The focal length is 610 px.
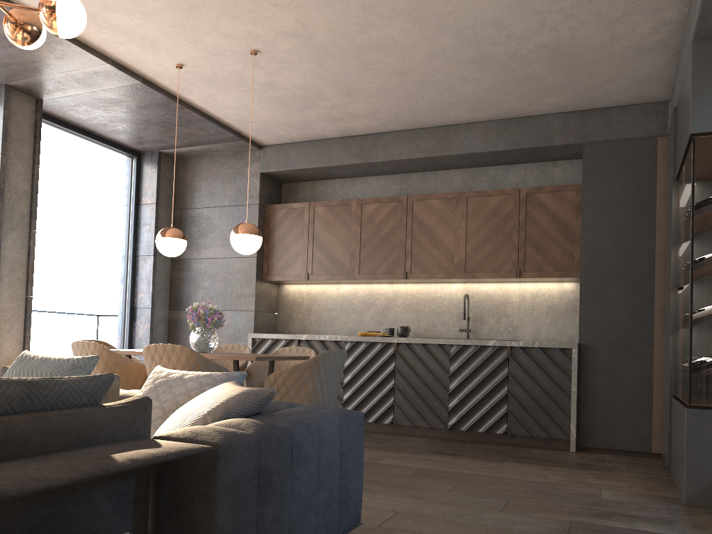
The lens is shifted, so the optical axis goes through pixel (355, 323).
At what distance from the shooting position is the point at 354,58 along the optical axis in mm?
4699

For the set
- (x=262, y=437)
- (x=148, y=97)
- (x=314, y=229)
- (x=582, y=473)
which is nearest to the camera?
(x=262, y=437)

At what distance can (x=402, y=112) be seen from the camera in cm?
574

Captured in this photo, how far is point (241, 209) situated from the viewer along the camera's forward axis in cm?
694

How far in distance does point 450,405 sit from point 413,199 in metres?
2.12

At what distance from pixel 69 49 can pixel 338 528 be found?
13.5 ft

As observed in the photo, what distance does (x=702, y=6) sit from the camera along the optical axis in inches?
130

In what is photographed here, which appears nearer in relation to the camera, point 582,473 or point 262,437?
point 262,437

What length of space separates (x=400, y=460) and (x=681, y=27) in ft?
11.7

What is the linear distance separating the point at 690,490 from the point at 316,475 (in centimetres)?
249

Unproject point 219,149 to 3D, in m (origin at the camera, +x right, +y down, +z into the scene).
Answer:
(-1.54, -1.95, 6.91)

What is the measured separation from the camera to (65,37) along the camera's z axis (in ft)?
8.79

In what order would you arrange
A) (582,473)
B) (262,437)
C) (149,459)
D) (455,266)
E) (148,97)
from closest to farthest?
1. (149,459)
2. (262,437)
3. (582,473)
4. (148,97)
5. (455,266)

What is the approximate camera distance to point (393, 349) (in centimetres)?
604

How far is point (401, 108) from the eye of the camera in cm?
566

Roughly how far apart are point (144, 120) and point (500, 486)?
4783 millimetres

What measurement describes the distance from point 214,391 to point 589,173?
14.2 ft

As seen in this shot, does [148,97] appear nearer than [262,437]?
No

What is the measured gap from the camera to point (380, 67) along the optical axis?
190 inches

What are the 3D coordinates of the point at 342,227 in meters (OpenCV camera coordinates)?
(-0.15, -1.03, 6.59)

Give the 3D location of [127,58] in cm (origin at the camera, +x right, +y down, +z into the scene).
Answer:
(-180, -208, 483)

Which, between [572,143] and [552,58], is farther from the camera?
[572,143]

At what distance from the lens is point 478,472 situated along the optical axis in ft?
14.2
